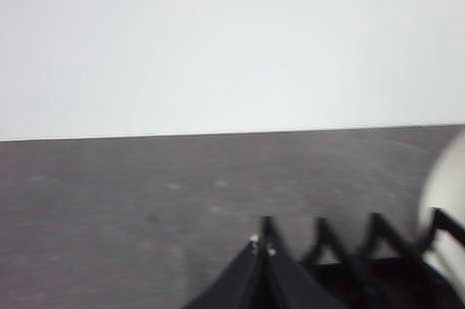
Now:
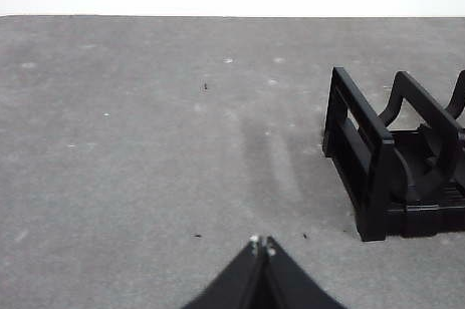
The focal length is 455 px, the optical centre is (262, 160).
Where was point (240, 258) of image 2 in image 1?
on the gripper
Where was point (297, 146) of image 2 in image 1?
hidden
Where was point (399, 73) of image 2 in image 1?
[319, 218]
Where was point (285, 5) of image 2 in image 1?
[226, 122]
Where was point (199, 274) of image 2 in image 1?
out of view
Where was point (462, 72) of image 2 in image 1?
[372, 215]
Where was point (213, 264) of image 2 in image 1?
out of view
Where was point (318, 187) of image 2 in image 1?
out of view
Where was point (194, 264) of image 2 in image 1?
out of view
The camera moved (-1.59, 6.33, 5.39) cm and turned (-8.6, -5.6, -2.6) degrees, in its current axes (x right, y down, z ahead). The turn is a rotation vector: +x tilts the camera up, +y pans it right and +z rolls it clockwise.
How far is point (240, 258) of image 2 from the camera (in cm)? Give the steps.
Same point in image 1: it moves with the camera, so can't triangulate
Estimated depth: about 11.5 cm
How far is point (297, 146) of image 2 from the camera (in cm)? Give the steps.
Same point in image 1: hidden, so can't triangulate
Estimated depth: about 40.2 cm
